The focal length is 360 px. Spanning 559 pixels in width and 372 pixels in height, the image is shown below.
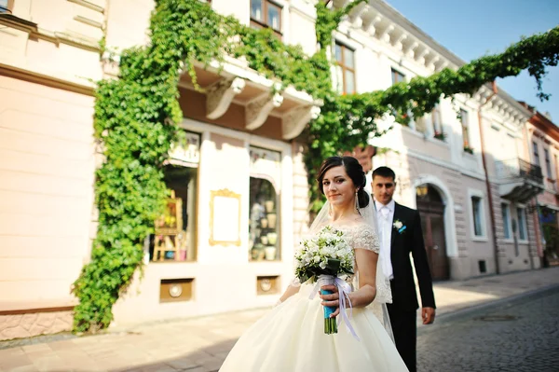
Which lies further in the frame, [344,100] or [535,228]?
[535,228]

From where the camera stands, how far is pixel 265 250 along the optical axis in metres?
8.78

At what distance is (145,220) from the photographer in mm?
6426

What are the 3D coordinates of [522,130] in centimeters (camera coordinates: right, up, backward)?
(1460, 331, -2155)

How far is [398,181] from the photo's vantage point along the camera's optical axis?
12508 millimetres

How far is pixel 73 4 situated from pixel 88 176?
310 cm

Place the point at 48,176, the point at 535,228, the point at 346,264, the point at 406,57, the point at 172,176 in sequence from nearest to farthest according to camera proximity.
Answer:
1. the point at 346,264
2. the point at 48,176
3. the point at 172,176
4. the point at 406,57
5. the point at 535,228

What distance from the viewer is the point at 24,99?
5.73 metres

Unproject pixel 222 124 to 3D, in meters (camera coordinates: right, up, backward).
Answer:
(-1.32, 1.41, -8.24)

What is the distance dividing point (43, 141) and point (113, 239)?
1938 millimetres

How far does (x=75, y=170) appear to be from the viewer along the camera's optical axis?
19.9 ft

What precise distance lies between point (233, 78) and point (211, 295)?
4487 millimetres

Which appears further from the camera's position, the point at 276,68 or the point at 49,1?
the point at 276,68

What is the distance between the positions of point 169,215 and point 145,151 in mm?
1605

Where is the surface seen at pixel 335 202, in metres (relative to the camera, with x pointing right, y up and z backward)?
(0.35, -0.11, -2.25)

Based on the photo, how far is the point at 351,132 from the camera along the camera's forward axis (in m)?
9.92

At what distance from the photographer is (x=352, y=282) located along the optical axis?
2.21 meters

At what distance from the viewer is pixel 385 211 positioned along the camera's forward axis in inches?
127

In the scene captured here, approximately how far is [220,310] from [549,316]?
21.0ft

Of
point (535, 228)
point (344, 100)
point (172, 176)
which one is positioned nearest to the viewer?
point (172, 176)

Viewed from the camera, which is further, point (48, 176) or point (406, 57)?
point (406, 57)

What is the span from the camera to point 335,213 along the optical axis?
2363 millimetres

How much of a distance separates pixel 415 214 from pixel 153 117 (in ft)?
17.0
